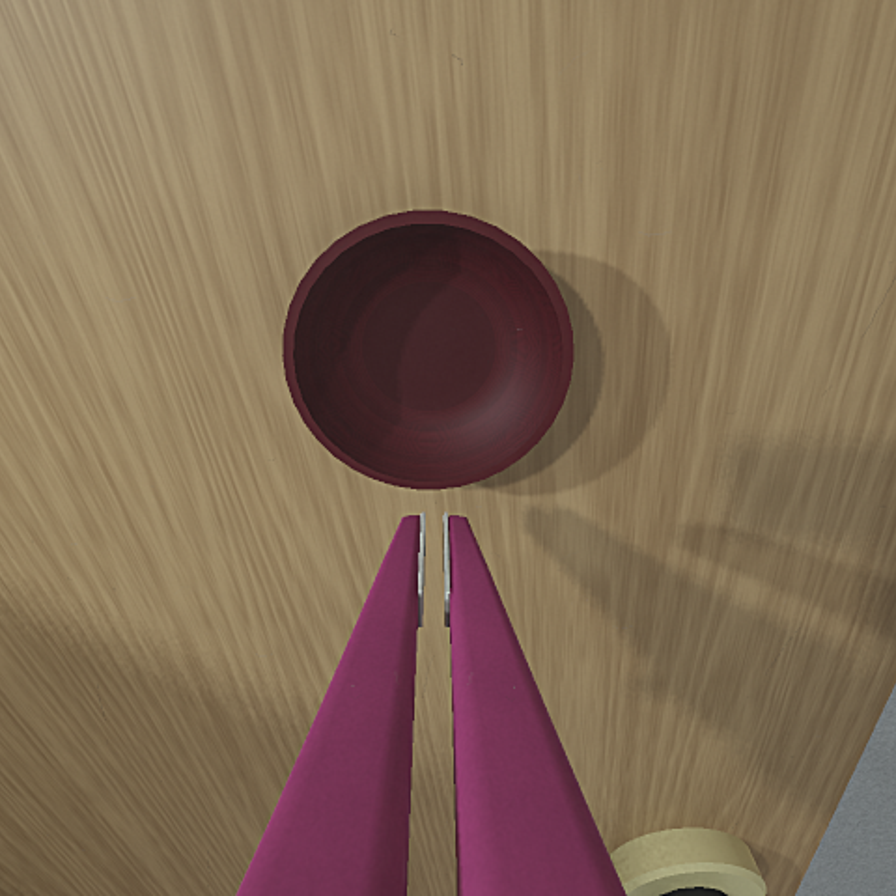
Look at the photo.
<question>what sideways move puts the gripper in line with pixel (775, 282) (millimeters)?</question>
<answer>Just about 101 mm to the right.</answer>
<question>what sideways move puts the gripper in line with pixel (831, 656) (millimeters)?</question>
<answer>Just about 177 mm to the right.</answer>
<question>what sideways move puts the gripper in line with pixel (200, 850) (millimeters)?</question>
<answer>Just about 144 mm to the left.</answer>
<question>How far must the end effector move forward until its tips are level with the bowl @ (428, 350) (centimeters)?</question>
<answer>4.8 cm in the pointing direction.</answer>
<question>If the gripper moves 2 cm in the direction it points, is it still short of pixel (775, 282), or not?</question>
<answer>yes</answer>
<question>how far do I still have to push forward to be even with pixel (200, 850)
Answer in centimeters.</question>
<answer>About 5.9 cm.</answer>
